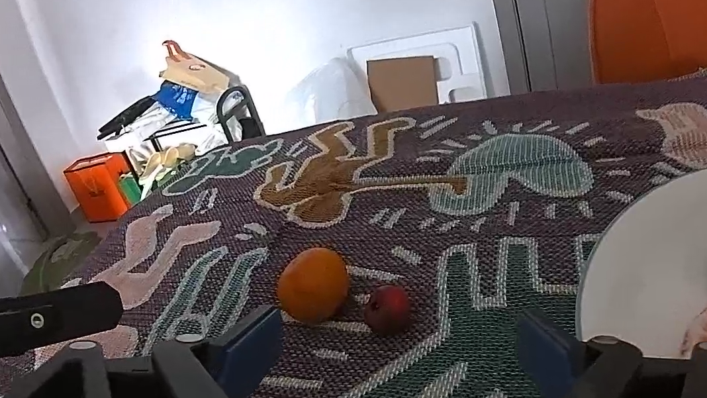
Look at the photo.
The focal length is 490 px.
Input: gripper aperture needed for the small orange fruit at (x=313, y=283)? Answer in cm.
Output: 4 cm
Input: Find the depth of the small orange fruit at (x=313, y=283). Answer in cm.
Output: 26 cm
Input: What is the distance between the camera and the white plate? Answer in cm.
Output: 20 cm
